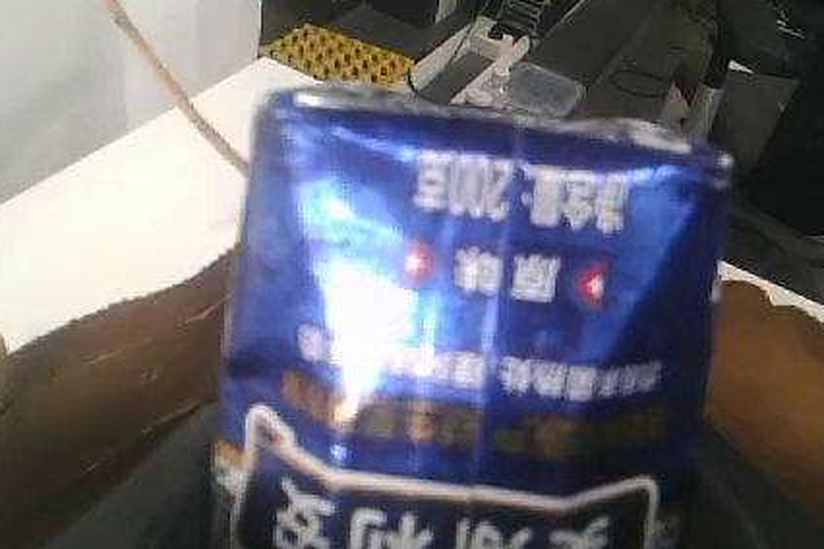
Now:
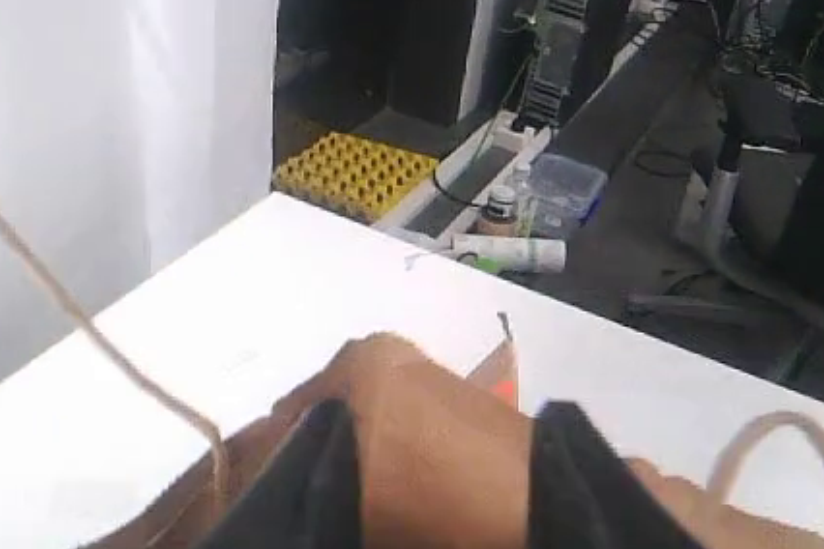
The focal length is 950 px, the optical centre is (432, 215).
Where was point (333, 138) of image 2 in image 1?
[306, 30]
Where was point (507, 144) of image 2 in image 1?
[484, 50]
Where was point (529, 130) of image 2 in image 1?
[507, 38]
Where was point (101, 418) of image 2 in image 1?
[78, 269]
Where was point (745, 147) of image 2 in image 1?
[731, 66]
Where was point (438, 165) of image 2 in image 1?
[413, 65]
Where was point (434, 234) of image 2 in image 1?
hidden
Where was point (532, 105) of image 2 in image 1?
[512, 13]
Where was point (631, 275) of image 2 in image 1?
hidden
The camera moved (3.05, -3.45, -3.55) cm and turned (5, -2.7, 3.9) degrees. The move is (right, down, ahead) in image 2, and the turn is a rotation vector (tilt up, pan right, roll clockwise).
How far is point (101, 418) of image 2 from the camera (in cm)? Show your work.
Same point in image 1: (78, 269)
Lens distortion: small
Without the rotation = (78, 269) rotated by (-5, 2.7, -3.9) degrees = (132, 374)
Parallax in y = 374 − 418 = -44 px
Pixels from centre = 374 − 215 = 159 px
Depth = (focal length × move down − pixels from centre × move ahead) / parallax = (950 × (-3.45) − 159 × (-3.55)) / (-44) = (-3277.5 − (-564.45)) / (-44) = -2713.05 / (-44) = 61.7 cm
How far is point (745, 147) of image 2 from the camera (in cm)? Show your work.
Same point in image 1: (731, 66)
Lens distortion: small
Without the rotation = (731, 66) rotated by (-5, 2.7, -3.9) degrees = (769, 127)
Parallax in x = 769 − 745 = 24 px
Pixels from centre = 769 − 432 = 337 px
Depth = (focal length × move right − pixels from centre × move ahead) / parallax = (950 × 3.05 − 337 × (-3.55)) / 24 = (2897.5 − (-1196.35)) / 24 = 4093.85 / 24 = 170.6 cm
